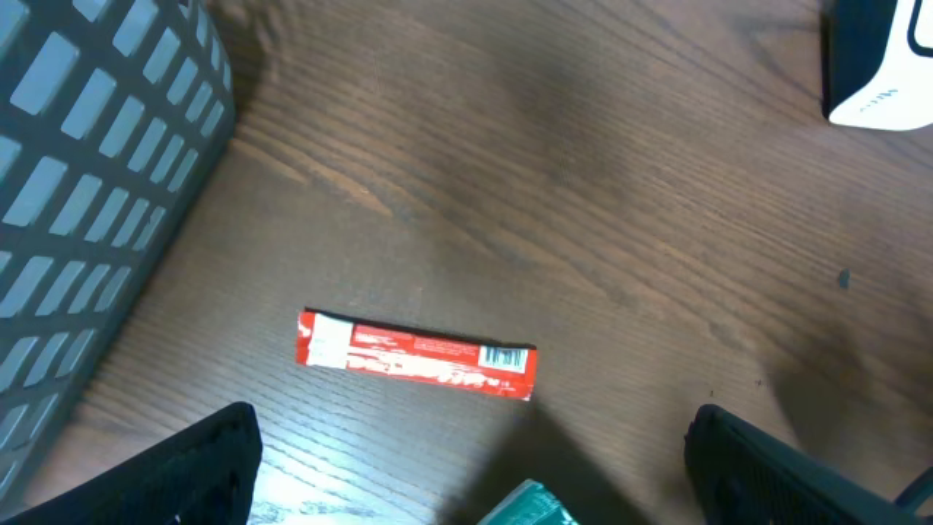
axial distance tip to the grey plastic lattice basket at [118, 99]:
133 mm.
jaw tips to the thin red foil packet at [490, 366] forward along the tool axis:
186 mm.
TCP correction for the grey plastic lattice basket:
145 mm to the left, 48 mm up.
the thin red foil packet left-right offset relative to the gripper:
14 mm to the right.
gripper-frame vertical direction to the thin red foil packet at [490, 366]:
Down.
